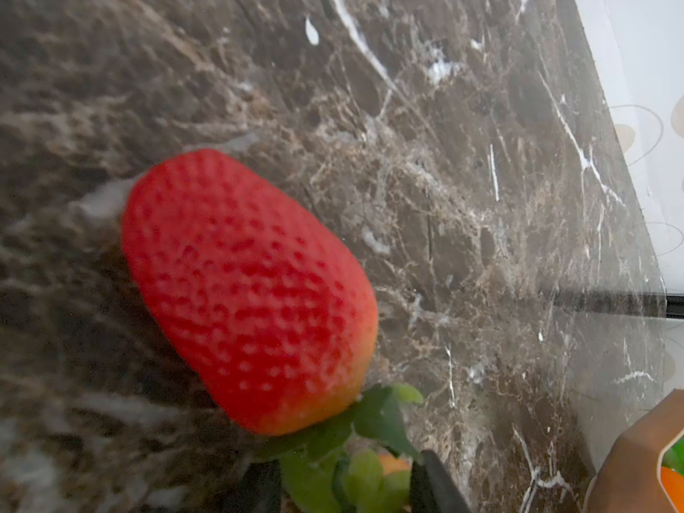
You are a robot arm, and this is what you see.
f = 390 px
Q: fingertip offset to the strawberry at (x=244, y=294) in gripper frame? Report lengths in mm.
Left by 17 mm / up by 52 mm / back by 4 mm

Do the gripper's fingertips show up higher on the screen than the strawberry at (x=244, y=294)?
No

